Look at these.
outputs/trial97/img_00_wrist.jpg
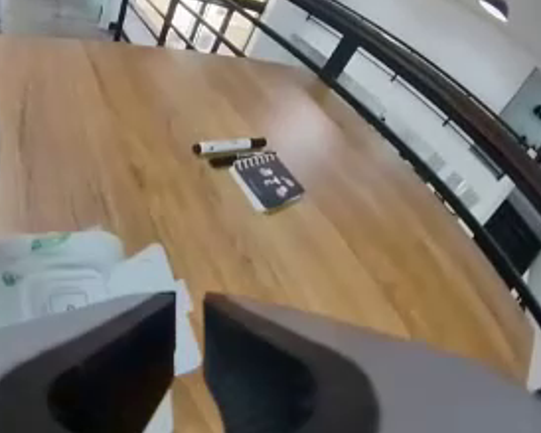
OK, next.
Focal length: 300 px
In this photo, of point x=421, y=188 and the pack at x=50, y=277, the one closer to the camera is the pack at x=50, y=277.
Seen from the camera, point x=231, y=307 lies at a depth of 101 millimeters.
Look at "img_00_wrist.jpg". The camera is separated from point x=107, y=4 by 1818 millimeters.
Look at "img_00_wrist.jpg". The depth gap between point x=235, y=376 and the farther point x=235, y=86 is 498 millimeters.
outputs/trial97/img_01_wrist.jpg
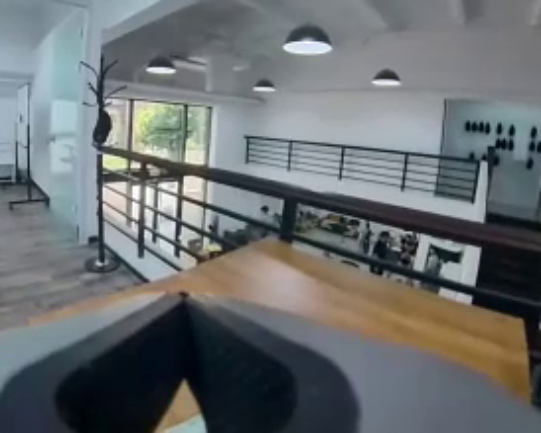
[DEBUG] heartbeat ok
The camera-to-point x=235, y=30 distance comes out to 4644 millimeters.
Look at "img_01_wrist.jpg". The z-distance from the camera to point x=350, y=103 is 5936 millimeters.
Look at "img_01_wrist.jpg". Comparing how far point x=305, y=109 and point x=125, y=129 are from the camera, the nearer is point x=125, y=129.
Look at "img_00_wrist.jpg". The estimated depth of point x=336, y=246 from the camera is 445 millimeters.
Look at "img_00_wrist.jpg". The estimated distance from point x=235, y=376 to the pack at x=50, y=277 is 174 millimeters.
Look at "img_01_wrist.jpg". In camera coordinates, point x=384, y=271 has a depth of 1291 millimeters.
